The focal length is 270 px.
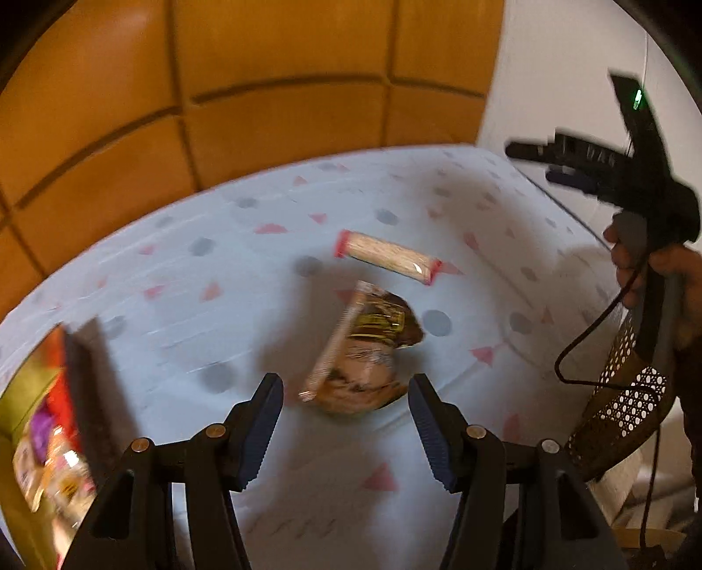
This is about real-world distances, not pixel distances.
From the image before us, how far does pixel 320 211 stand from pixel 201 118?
0.851 feet

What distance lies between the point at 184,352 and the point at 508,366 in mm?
298

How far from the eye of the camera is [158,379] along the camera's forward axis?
189mm

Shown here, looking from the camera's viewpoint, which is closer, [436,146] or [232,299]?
[232,299]

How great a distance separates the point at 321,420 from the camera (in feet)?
0.607

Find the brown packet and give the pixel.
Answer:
(367, 351)

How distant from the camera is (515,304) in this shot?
264mm

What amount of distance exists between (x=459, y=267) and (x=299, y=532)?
0.304 metres

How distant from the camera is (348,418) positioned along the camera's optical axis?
18.7cm

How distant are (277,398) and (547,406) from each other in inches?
9.60

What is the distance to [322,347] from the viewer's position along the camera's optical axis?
222mm

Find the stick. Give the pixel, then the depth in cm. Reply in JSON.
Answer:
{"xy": [388, 258], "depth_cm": 27.1}

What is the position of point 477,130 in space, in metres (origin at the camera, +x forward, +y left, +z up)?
(0.609, -0.395, 0.525)

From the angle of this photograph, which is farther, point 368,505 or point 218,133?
point 218,133

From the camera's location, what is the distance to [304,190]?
1.230 ft

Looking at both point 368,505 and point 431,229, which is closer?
point 368,505

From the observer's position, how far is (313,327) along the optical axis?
23.5cm

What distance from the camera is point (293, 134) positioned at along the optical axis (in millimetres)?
409

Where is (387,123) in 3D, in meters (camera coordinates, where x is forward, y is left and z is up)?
(0.479, -0.089, 0.392)
